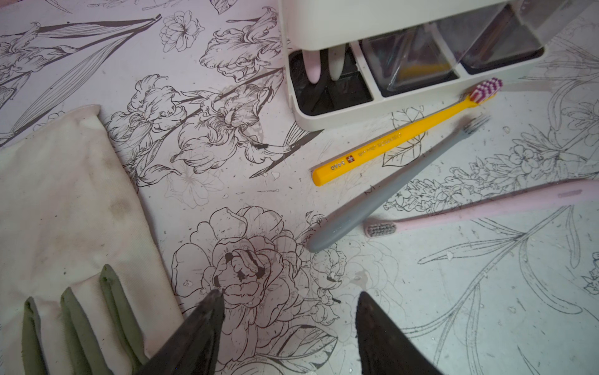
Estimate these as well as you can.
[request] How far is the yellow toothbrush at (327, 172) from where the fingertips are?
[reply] 4.2 inches.
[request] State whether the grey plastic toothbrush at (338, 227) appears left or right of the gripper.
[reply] Right.
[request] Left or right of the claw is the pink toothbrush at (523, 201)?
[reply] Right.
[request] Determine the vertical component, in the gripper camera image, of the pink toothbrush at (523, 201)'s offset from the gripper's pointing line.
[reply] Up by 0.2 inches.
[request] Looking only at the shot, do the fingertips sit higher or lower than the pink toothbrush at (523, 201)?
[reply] Lower.
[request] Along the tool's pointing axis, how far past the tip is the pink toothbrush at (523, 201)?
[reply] 2.9 inches.
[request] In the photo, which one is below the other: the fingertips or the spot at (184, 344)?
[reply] The spot at (184, 344).
